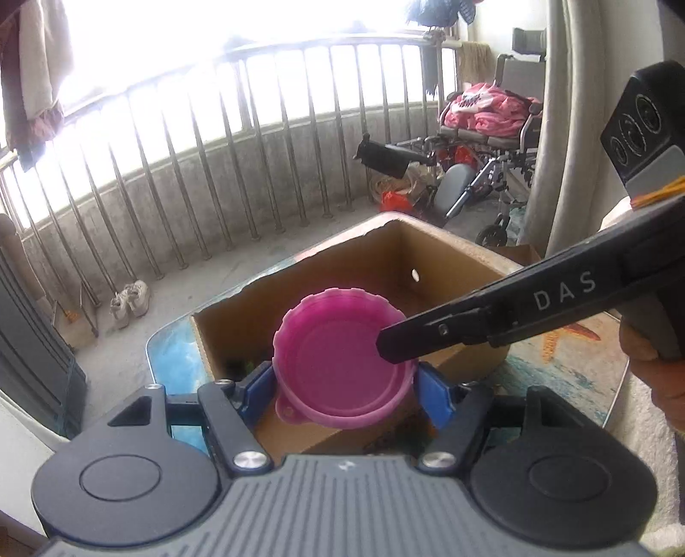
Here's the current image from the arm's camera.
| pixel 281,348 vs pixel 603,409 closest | pixel 281,348 |
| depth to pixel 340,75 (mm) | 1400 |
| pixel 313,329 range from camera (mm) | 145 |
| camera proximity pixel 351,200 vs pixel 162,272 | pixel 162,272 |
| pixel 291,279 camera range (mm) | 385 |
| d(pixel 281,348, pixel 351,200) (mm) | 1806 |
